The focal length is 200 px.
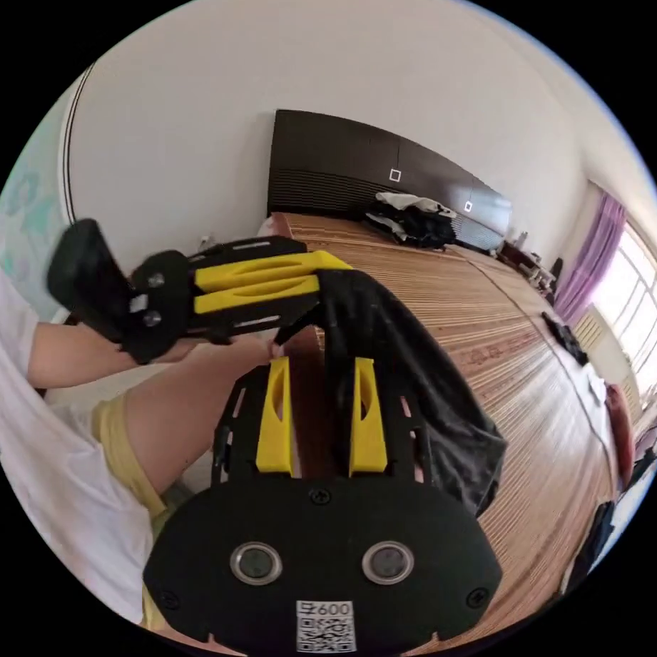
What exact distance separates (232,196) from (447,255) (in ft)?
4.502

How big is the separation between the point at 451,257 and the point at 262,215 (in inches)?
47.91

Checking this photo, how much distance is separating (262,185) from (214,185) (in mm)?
309

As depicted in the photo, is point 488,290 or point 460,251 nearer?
point 488,290

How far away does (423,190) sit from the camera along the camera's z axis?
44.99 inches

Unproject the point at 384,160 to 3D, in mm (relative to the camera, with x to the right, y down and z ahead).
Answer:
(347, -1045, 973)

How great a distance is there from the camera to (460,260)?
102.0cm

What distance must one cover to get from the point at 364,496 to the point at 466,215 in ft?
6.658

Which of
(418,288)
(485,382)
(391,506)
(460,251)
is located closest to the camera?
(391,506)

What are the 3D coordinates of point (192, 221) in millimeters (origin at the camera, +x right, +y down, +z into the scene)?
(-905, -722, 1053)

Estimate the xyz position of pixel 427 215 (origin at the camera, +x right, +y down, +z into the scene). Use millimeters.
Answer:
(509, -583, 871)

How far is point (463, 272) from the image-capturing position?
2.852 ft

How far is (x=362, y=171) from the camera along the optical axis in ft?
3.283

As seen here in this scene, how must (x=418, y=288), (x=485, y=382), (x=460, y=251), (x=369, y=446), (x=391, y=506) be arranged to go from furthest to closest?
(x=460, y=251)
(x=418, y=288)
(x=485, y=382)
(x=369, y=446)
(x=391, y=506)

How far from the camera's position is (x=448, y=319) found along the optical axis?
536mm

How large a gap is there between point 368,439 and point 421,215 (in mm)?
1128

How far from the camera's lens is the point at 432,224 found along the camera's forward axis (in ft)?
2.939

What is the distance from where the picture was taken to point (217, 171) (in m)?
0.904

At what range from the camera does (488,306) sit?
67.6 centimetres

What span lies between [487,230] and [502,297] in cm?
124.0

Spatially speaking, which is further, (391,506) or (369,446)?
(369,446)

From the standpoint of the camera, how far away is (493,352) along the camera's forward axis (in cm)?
47.7
